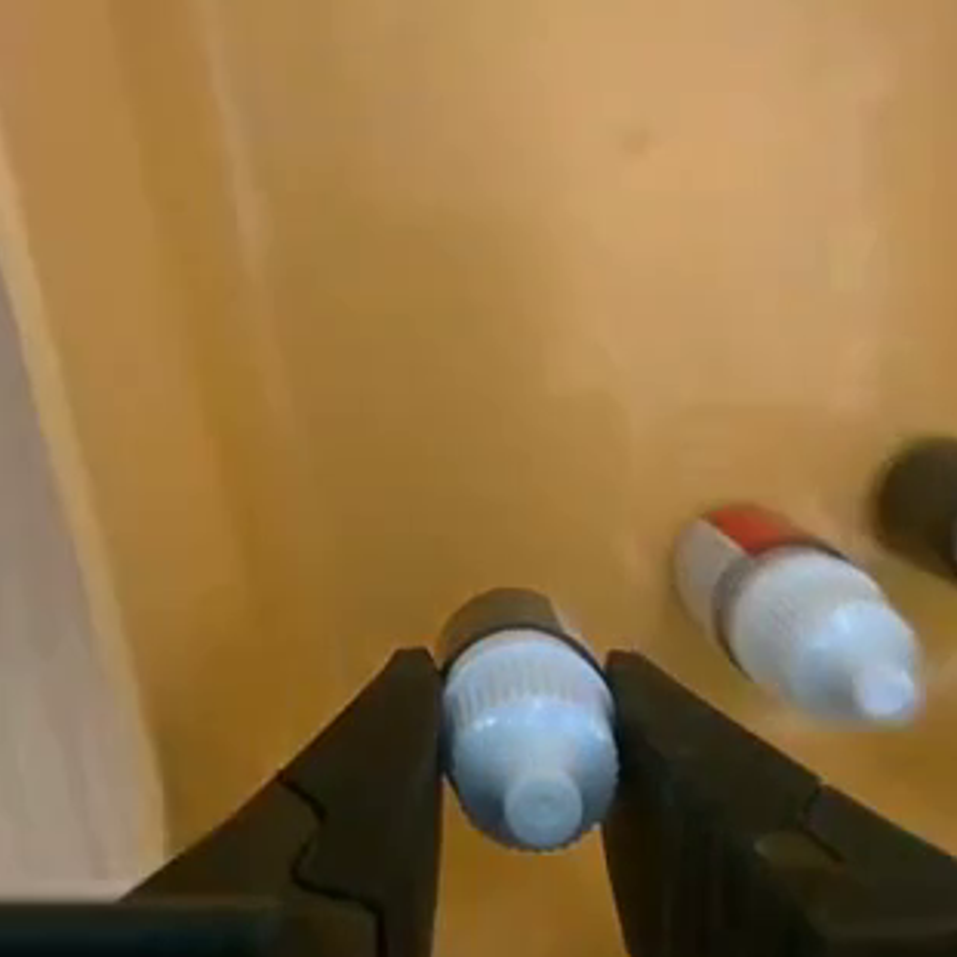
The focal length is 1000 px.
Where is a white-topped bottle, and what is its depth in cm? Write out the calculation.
Pixel: (813, 635)
Edge pixels: (753, 679), (847, 561)
Apparent size = √((847 - 753)² + (679 - 561)²) = 151 px
Real size ≈ 1.8 cm
Depth = focal length × real size / apparent size = 1000 × 1.8 / 151 = 11.9 cm
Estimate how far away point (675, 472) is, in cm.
13.9
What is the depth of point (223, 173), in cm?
13.0
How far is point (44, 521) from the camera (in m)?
0.143
